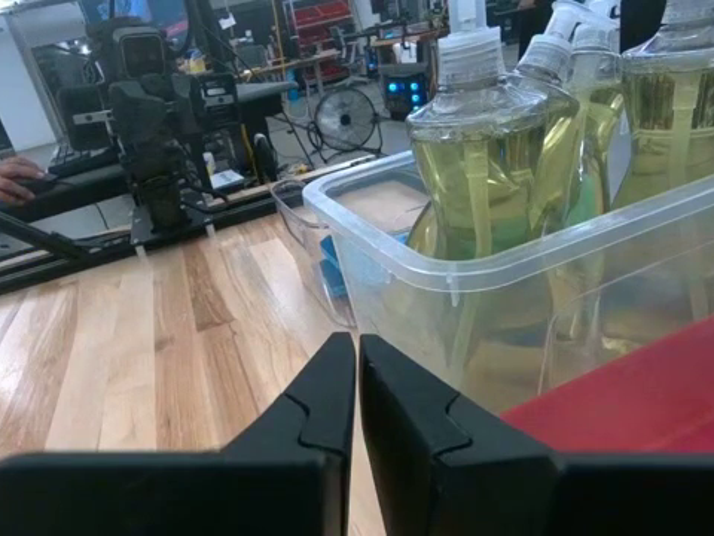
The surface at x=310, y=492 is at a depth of 4 cm.
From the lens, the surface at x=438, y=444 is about 6 cm away.
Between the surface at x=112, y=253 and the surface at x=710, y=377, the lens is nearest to the surface at x=710, y=377.
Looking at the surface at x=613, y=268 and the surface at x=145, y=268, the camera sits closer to the surface at x=613, y=268.
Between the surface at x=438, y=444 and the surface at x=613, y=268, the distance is 25 cm.
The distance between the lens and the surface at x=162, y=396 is 40 cm.
